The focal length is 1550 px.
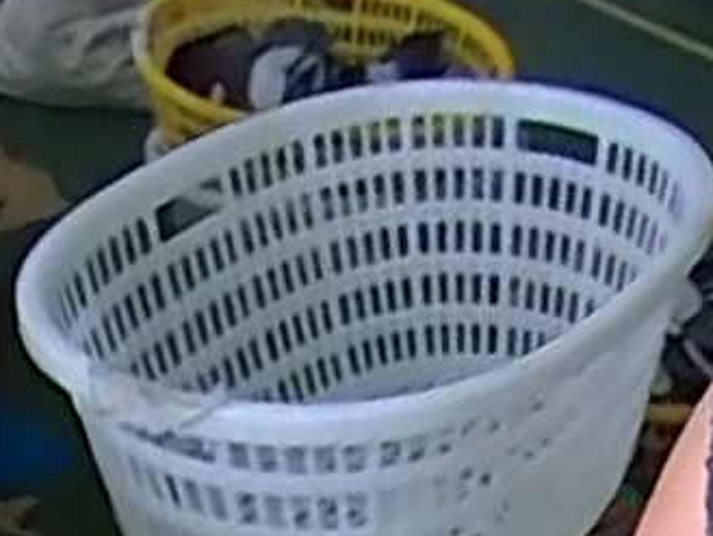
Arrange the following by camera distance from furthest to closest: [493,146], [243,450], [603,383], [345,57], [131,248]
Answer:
[345,57], [493,146], [131,248], [603,383], [243,450]

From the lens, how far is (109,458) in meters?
1.17

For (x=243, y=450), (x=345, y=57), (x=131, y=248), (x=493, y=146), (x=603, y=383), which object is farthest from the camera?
(x=345, y=57)

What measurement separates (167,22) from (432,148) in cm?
84.0

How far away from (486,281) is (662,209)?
0.20 meters

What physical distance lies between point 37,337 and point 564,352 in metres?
0.39

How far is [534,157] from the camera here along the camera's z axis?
1.46 m

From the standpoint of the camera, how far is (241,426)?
1.03 metres

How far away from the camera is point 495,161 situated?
1.47 meters

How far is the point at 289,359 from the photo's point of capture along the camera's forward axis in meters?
1.49

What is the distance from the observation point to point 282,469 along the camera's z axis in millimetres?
1058

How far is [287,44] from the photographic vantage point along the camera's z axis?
2213 millimetres

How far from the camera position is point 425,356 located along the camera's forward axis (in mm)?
1573

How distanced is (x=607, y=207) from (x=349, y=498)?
485 mm

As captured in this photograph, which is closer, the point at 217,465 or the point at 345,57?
the point at 217,465

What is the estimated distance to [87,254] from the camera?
1.27 metres

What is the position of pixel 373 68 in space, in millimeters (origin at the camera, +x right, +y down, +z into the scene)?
(26, -286, 2250)

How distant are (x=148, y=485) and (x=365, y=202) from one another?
44.9 cm

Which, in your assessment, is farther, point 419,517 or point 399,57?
point 399,57

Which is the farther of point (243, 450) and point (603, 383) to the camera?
point (603, 383)

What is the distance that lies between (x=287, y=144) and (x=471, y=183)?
189 mm

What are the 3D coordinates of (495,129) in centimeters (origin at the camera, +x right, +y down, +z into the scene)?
(13.0, -13.0, 145.4)

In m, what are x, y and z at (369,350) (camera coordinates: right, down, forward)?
(0.013, 0.083, 1.560)
